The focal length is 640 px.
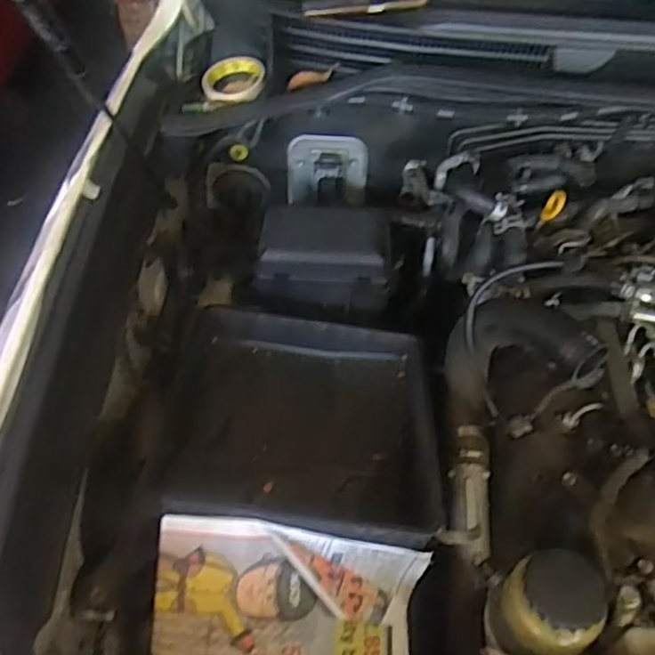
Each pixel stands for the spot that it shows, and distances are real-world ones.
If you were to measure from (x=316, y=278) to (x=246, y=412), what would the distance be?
8.03 inches

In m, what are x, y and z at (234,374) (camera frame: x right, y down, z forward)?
(-0.126, 0.063, 0.867)

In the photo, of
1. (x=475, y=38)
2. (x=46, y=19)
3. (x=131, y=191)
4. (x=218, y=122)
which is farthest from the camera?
(x=218, y=122)

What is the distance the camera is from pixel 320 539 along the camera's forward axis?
641mm

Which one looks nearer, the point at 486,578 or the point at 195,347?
the point at 486,578

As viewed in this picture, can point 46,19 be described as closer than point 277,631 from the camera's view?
Yes

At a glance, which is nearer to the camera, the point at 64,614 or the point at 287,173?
the point at 64,614

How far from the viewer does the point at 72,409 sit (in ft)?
2.048

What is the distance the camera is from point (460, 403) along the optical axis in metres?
0.803

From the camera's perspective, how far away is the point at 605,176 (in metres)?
1.006

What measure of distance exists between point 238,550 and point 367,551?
134 mm

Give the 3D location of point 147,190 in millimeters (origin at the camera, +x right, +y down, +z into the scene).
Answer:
(-225, -171, 802)

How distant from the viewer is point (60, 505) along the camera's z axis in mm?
589

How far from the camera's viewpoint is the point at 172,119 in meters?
0.876

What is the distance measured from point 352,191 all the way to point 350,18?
1.006ft

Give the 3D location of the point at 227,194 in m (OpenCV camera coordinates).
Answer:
(-0.170, -0.226, 1.091)

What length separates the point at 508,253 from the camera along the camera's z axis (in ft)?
2.583

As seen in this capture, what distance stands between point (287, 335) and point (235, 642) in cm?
39.3

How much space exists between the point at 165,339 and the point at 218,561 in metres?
0.328

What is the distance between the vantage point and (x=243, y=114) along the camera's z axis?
0.918m

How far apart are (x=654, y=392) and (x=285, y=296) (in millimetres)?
505

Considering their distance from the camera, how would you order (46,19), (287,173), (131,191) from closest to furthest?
(46,19) < (131,191) < (287,173)

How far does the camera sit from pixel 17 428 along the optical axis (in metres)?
0.566
